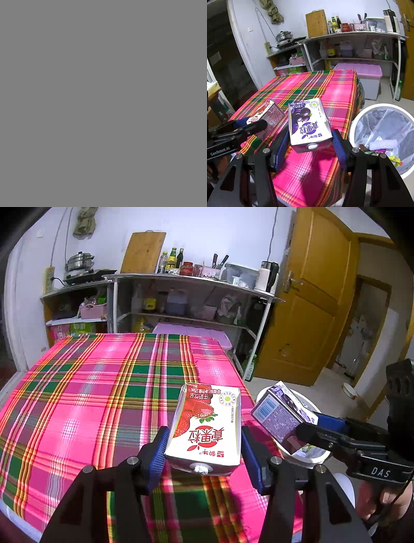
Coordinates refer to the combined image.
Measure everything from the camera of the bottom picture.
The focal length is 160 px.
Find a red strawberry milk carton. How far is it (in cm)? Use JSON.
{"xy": [207, 426], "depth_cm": 11.1}
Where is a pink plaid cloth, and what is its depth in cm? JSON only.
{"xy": [91, 393], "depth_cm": 24.0}
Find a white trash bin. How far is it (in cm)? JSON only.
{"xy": [311, 461], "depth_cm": 24.4}
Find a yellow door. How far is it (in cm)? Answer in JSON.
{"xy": [310, 310], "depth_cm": 99.4}
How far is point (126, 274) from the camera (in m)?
0.686
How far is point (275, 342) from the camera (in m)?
1.189
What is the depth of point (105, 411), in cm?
22.0
